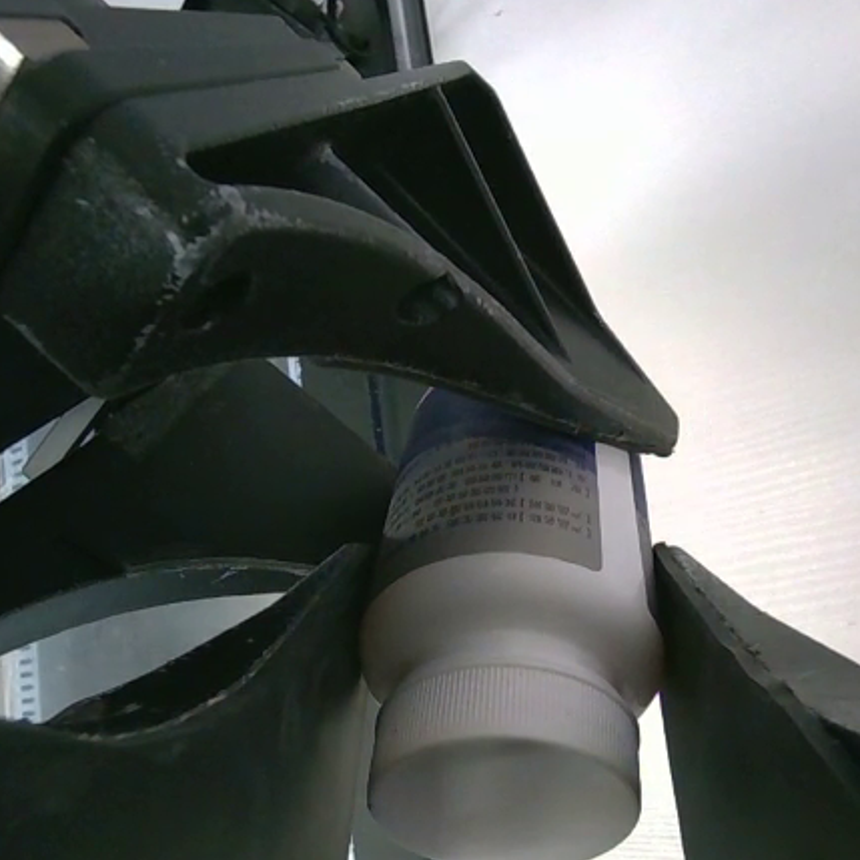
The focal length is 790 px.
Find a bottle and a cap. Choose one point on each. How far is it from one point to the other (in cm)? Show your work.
Bottle: pixel (514, 642), depth ≈ 10.8 cm
Cap: pixel (504, 768), depth ≈ 10.2 cm
Difference in the image plane ≈ 1.5 cm
Depth difference = 10.8 - 10.2 = 0.6 cm
Distance = sqrt(difference in the image plane^2 + depth difference^2) = sqrt(1.5^2 + 0.6^2) = 1.6 cm
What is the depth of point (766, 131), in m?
0.37
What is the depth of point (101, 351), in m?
0.06
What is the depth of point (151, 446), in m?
0.14
